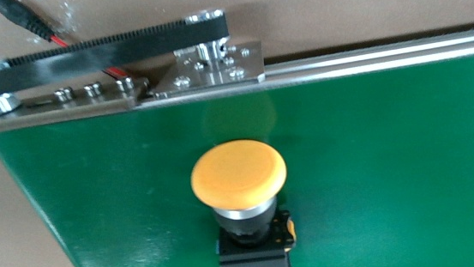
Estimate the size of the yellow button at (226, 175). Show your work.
True size ≈ 4.1 cm
Opposite edges: (192, 175), (285, 175)
Size in pixels = 285 − 192 = 93 px
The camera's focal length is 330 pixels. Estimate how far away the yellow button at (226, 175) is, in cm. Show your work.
Depth = focal length × true size ÷ size in pixels = 330 × 4.1 ÷ 93 = 14.5 cm
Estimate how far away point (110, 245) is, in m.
0.19
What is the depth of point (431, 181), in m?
0.16
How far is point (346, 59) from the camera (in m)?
0.14
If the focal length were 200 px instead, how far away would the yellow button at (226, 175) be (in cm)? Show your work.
Depth = focal length × true size ÷ size in pixels = 200 × 4.1 ÷ 93 = 8.8 cm
